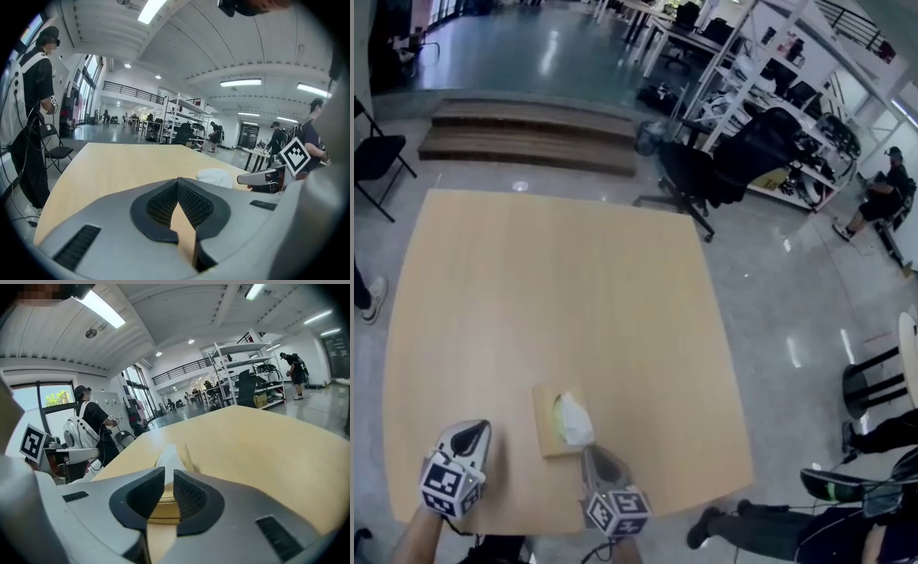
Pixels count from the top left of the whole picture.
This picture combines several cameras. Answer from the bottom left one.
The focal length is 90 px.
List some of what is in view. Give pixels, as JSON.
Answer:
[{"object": "box", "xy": [161, 509]}, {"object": "tissue", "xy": [170, 455]}]

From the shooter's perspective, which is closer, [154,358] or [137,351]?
[137,351]

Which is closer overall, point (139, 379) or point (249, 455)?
point (249, 455)

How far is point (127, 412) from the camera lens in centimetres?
292.0

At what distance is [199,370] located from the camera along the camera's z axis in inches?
190.87

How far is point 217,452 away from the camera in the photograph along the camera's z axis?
29.3 cm

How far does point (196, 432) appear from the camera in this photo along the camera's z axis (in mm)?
527

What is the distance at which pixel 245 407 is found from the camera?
0.586 metres

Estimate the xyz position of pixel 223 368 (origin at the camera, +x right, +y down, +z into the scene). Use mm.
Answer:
(1205, -1365, 1846)

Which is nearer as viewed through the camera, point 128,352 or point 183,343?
point 128,352

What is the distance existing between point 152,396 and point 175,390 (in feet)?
4.916

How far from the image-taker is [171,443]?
1.647ft

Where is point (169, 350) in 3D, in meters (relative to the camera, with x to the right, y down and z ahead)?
(-0.287, -4.589, 4.621)

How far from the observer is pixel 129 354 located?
6.690 feet

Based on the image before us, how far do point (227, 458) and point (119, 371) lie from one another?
334.9cm

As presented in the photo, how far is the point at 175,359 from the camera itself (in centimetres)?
483.4

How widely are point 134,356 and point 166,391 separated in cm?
337.5

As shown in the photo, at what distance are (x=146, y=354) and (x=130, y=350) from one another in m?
0.479
